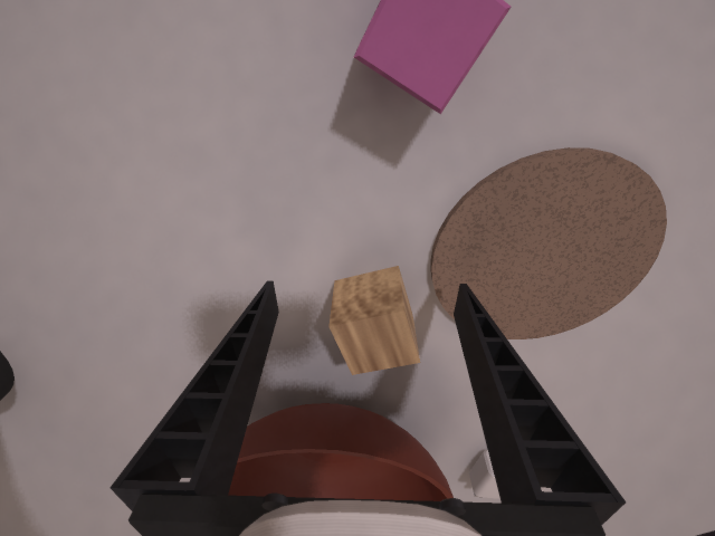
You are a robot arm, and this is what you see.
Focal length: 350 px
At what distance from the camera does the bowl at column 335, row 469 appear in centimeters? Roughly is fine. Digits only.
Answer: 26
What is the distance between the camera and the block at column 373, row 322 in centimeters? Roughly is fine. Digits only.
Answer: 14
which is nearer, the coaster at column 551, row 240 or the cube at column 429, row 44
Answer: cube
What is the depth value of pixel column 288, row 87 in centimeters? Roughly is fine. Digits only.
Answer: 12
